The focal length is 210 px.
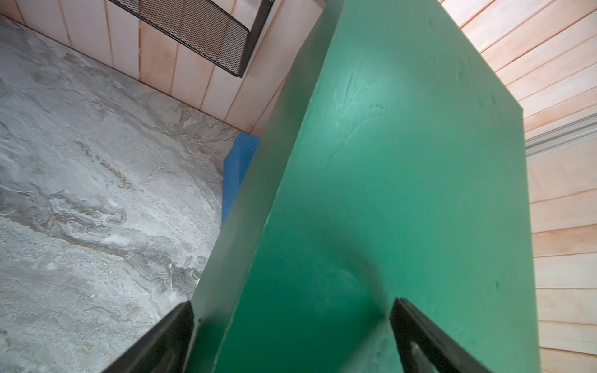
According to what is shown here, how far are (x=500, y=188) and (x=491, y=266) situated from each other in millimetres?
71

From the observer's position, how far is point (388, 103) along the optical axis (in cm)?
12.3

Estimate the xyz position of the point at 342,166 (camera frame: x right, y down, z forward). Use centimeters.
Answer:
(2.3, -1.0, 9.9)

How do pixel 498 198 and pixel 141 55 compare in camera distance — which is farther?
pixel 141 55

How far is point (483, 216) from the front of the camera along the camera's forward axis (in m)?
0.153

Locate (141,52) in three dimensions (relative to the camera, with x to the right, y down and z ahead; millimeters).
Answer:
(-311, -266, 430)

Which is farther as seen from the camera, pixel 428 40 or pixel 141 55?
pixel 141 55

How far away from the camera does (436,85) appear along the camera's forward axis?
15.4 centimetres

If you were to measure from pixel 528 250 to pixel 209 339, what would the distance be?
0.255 m

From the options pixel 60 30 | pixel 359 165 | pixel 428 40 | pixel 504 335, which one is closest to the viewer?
pixel 359 165

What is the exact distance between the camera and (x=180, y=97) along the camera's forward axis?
51.8 cm

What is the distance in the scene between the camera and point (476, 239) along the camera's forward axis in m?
0.142

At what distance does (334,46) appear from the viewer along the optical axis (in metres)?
0.111

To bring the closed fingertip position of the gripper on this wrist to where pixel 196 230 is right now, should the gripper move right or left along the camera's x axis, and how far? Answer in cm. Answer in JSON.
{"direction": "left", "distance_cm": 20.4}

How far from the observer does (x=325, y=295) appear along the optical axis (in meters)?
0.083

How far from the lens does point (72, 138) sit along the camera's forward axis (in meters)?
0.381

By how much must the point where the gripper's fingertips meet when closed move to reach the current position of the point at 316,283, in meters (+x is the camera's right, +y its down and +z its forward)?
(0.009, -0.016, -0.013)

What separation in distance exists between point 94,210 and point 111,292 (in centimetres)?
13.5

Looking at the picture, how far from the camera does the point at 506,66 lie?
0.409 metres

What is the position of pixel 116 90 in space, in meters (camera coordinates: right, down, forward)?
(-0.378, -0.201, 0.447)

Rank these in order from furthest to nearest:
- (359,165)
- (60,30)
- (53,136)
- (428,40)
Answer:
(60,30)
(53,136)
(428,40)
(359,165)

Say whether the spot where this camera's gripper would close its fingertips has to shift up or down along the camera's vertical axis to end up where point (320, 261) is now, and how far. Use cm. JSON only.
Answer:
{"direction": "up", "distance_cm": 2.4}

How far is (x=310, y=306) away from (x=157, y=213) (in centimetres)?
43.2

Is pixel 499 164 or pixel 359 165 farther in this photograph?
pixel 499 164

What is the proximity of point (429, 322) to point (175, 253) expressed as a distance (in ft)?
1.434

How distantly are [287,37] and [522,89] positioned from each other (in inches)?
19.93

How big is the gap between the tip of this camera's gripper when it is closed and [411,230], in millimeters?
72
